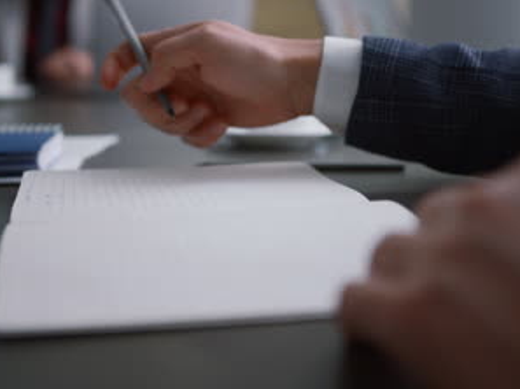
How much distance separates the camera from the shirt cuff at (338,81)? Use a full sentence. The camera sees the shirt cuff at (338,81) at a depth of 898 mm.
Between the pen at (126,27) and the shirt cuff at (338,81), how far is it? Use a full sentence. Measured point to point, the shirt cuff at (338,81) and the pen at (126,27) are 186 mm apart.
